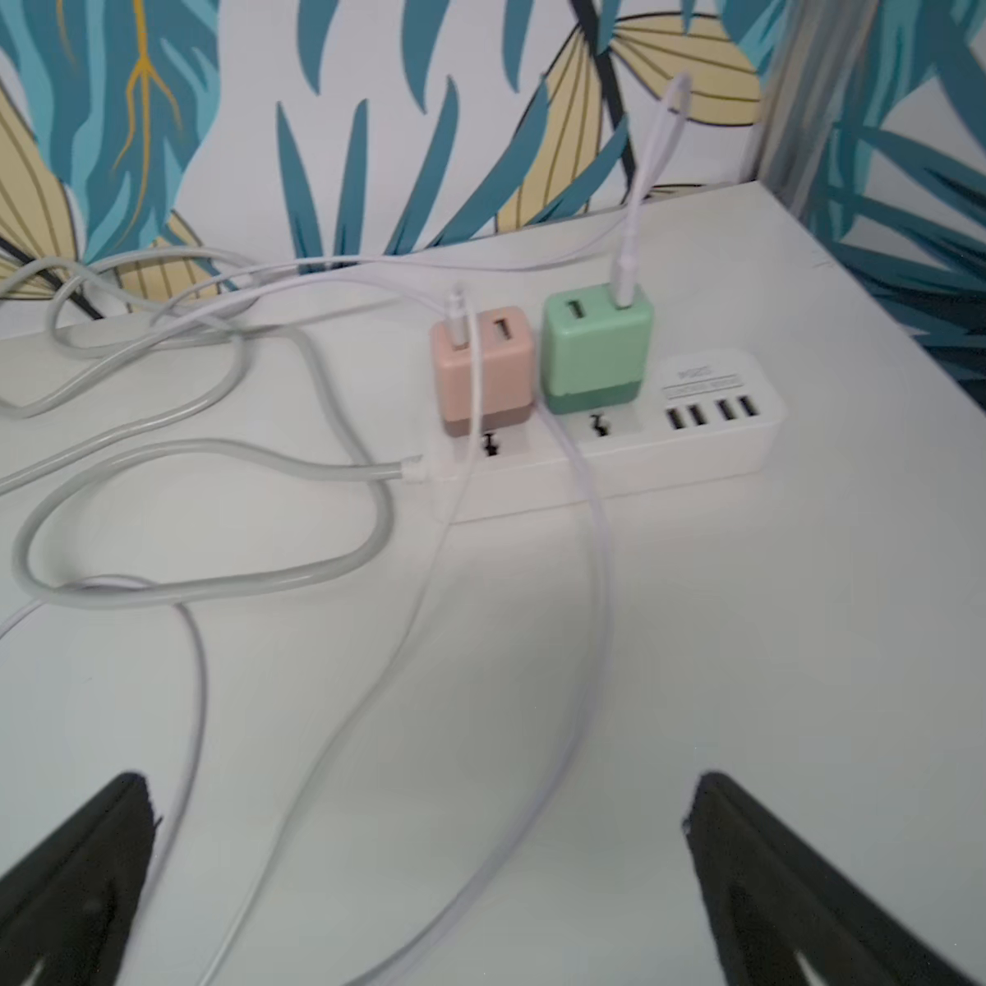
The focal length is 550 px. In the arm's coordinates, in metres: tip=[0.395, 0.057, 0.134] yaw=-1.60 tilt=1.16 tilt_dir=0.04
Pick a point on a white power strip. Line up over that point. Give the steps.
White power strip: at (622, 452)
Spot straight below the gripper: (473, 889)
Offset right in the picture ≈ 0.076 m
Offset up in the picture ≈ 0.146 m
Picture right, in the arm's axes = (cos(yaw), sin(yaw)) = (cos(-1.60), sin(-1.60)) = (-0.029, -1.000)
Picture up, in the arm's axes = (-sin(yaw), cos(yaw)) = (1.000, -0.029)
Move = offset right × picture right + offset up × picture up = 0.076 × (-0.029, -1.000) + 0.146 × (1.000, -0.029) = (0.144, -0.080) m
New position = tip + move = (0.395, 0.057) + (0.144, -0.080) = (0.539, -0.023) m
Distance to move = √(0.144² + (-0.080)²) = 0.165 m
Lined up before moving (within 0.02 m)? 0.165 ≥ 0.02, so no
